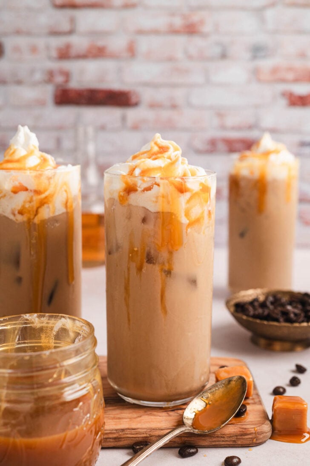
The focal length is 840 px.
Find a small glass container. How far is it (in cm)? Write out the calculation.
Location: (91, 199)
Edges: (87, 127), (95, 266)
Apparent size = sqrt((95 - 87)**2 + (266 - 127)**2) = 139 px
Real size ~ 14.6 cm
Distance from the camera = focal length * real size / apparent size = 840 * 14.6 / 139 = 88.2 cm
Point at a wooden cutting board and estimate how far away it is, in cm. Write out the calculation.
Location: (167, 419)
Edges: (104, 416), (270, 423)
Apparent size = sqrt((270 - 104)**2 + (423 - 416)**2) = 166 px
Real size ~ 10.0 cm
Distance from the camera = focal length * real size / apparent size = 840 * 10.0 / 166 = 50.6 cm
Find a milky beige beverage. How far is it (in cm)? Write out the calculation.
Location: (158, 274)
Edges: (158, 134), (158, 404)
Apparent size = 404 - 134 = 270 px
Real size ~ 17.0 cm
Distance from the camera = focal length * real size / apparent size = 840 * 17.0 / 270 = 52.9 cm
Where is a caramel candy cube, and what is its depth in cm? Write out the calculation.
Location: (289, 415)
Edges: (283, 395), (294, 432)
Apparent size = sqrt((294 - 283)**2 + (432 - 395)**2) = 39 px
Real size ~ 2.4 cm
Distance from the camera = focal length * real size / apparent size = 840 * 2.4 / 39 = 51.7 cm
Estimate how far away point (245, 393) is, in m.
0.529
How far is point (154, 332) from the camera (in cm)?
52.6
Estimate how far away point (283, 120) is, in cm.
117.7
